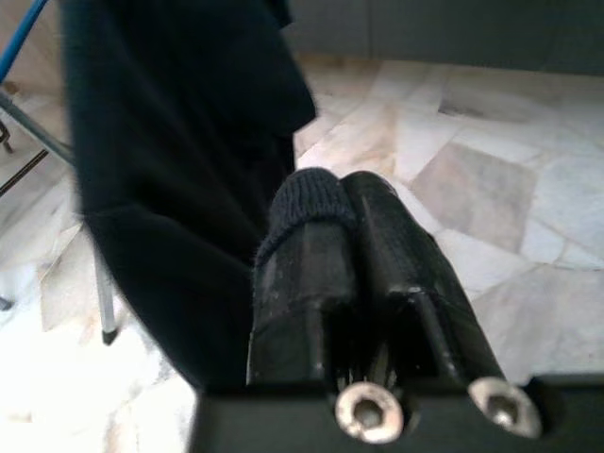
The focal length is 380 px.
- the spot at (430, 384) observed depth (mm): 60
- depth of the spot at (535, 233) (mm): 819
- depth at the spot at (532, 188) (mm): 885
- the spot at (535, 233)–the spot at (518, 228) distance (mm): 34
